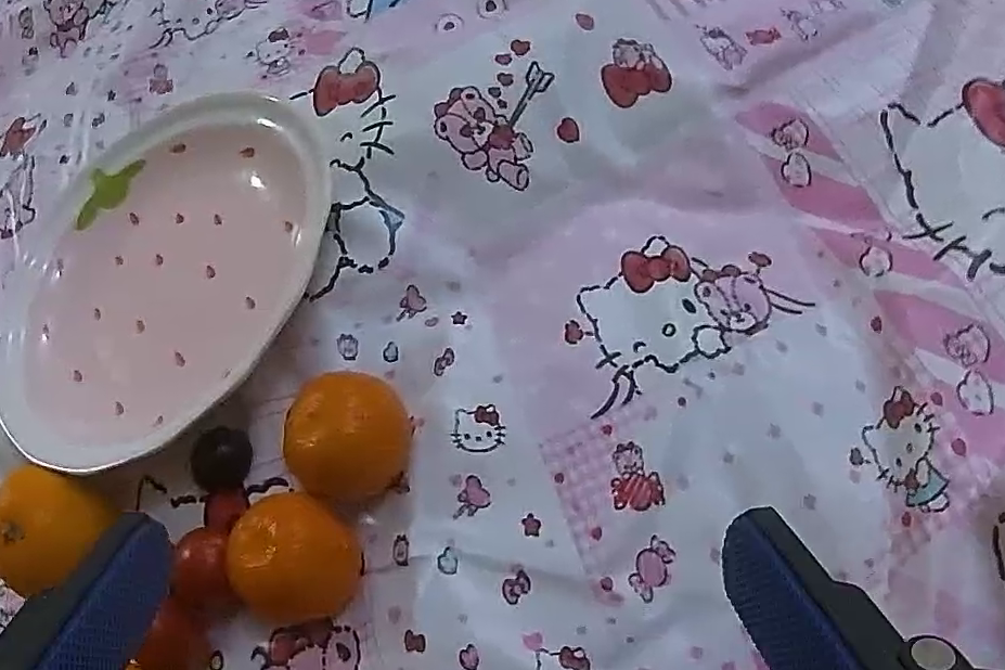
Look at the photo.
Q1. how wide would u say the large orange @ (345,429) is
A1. 42 mm

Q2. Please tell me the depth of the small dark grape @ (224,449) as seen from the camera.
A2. 236 mm

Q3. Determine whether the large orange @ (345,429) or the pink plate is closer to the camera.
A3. the large orange

